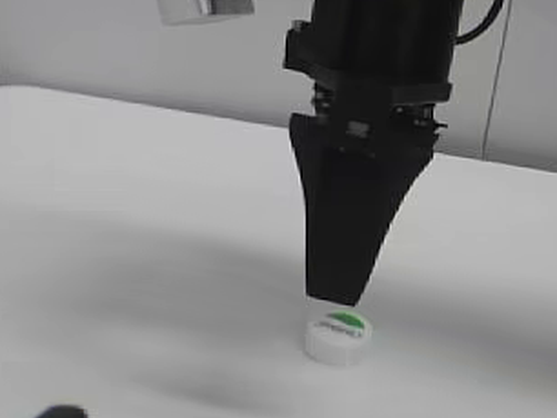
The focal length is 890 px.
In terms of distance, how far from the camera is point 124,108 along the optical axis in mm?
671

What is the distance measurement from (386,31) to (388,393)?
0.16 meters

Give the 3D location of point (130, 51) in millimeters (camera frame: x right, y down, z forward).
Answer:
(-110, -118, 682)

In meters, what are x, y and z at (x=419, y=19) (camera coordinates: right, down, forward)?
(0.055, -0.074, 0.346)

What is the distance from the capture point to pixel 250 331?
0.43m

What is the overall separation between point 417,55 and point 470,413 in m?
0.16

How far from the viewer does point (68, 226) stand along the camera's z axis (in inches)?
19.97

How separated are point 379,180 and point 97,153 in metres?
0.28

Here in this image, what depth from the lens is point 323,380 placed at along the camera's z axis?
1.308 ft

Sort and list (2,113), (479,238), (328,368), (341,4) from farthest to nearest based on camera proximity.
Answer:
1. (2,113)
2. (479,238)
3. (328,368)
4. (341,4)

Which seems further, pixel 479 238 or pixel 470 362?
pixel 479 238

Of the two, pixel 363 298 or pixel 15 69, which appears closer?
pixel 363 298

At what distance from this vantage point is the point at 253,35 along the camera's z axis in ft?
2.15

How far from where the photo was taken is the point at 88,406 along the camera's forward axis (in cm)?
37.4

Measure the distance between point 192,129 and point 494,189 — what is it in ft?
0.72

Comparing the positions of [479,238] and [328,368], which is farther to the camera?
[479,238]

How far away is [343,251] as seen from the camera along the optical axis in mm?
389

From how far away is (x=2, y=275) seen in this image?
1.498ft

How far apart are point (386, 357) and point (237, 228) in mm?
140

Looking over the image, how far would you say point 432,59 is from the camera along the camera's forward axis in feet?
1.17

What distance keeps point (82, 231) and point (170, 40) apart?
22.0 cm

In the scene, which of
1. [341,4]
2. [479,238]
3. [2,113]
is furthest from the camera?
[2,113]

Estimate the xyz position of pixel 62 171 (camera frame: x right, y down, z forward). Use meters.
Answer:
(-0.132, -0.023, 0.567)
